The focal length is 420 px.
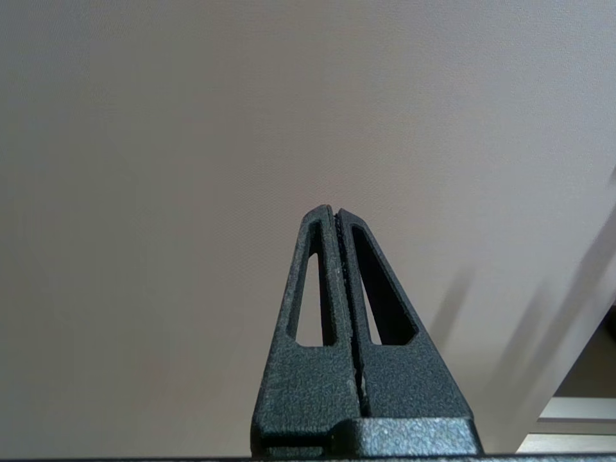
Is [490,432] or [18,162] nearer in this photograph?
[18,162]

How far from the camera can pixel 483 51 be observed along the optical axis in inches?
14.51

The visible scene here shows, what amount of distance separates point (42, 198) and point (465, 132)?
0.432m

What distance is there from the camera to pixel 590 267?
20.17 inches

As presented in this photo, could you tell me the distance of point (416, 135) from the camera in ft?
1.340

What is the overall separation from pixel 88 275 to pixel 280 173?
0.260 metres

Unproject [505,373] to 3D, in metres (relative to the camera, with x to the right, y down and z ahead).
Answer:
(0.290, 0.210, 0.618)

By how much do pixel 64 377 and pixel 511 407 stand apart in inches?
26.77

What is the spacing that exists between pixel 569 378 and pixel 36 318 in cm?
102.6

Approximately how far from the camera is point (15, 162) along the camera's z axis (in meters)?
0.402

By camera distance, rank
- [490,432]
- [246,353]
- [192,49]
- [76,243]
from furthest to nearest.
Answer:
[490,432]
[246,353]
[76,243]
[192,49]

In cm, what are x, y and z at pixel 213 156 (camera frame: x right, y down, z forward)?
(-9.2, -7.3, 40.9)

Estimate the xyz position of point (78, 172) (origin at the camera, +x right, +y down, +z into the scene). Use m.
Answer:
(-0.229, -0.058, 0.411)

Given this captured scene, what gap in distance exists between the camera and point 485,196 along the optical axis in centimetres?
44.8

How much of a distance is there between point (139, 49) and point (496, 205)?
383 millimetres

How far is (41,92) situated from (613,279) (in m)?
0.663

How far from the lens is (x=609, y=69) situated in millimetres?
383

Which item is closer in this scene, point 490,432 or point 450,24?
point 450,24

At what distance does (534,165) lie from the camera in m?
0.432

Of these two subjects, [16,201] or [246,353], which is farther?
[246,353]

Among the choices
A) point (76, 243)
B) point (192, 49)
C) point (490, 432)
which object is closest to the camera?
point (192, 49)

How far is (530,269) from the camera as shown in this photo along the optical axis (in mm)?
508

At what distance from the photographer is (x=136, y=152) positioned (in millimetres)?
403
